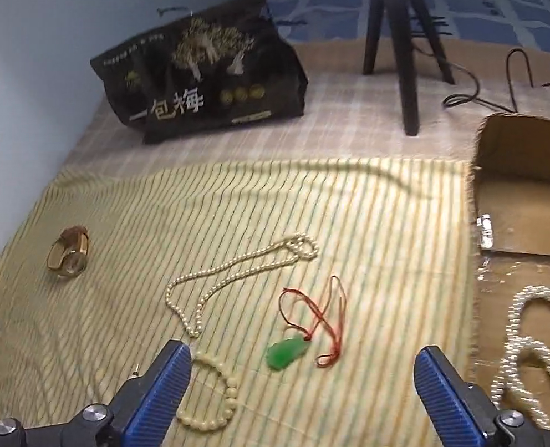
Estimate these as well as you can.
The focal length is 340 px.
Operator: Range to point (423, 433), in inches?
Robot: 6.5
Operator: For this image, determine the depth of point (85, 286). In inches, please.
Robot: 12.7
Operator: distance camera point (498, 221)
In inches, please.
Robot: 8.6
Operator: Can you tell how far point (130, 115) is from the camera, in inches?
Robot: 15.8
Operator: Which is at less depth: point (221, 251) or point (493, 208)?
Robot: point (493, 208)
